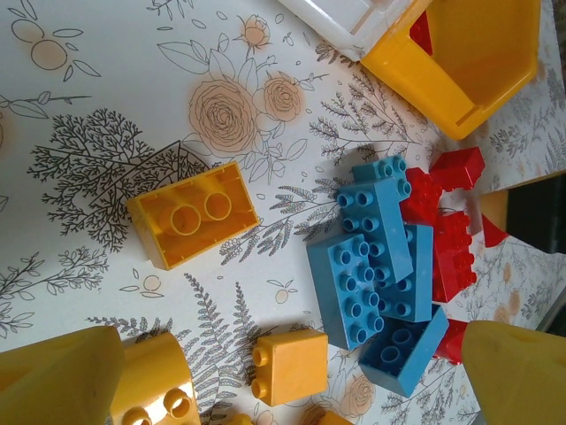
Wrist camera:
Q: how far the spot at pixel (73, 389) from the spot at pixel (162, 108)
(in centimeters)
A: 12.4 centimetres
Q: Camera distance of the spot at pixel (386, 13) (centimeters)?
A: 18.9 centimetres
Q: I need to know if the spot at pixel (15, 328) is closer than 30 centimetres to the camera.
A: Yes
Q: Let me know the depth of the spot at pixel (118, 119). (in centimeters)
A: 15.0 centimetres
